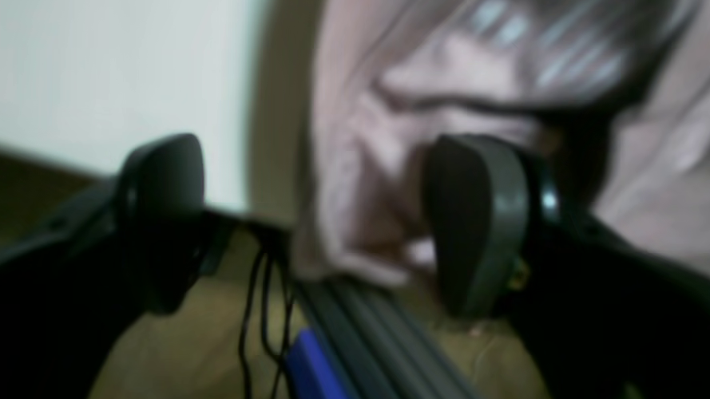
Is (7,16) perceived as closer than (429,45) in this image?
Yes

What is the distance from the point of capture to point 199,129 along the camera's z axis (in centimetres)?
10.7

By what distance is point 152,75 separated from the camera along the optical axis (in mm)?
97

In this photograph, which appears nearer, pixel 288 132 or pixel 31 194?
pixel 288 132

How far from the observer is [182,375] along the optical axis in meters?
1.07

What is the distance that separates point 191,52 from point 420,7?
5.7cm

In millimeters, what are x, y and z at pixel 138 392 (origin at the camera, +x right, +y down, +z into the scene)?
(-535, 475, 1041)

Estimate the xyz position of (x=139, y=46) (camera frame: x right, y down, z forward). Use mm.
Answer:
(-49, -34, 93)

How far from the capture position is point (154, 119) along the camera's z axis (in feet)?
0.33

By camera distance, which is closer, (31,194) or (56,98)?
(56,98)

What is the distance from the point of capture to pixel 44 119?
0.09 metres

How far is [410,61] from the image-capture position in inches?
4.59

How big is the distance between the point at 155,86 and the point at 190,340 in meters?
1.06

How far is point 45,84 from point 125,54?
0.02 meters

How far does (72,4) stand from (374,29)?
2.66 inches

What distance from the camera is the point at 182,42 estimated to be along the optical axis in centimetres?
9.6

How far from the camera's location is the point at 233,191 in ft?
0.39
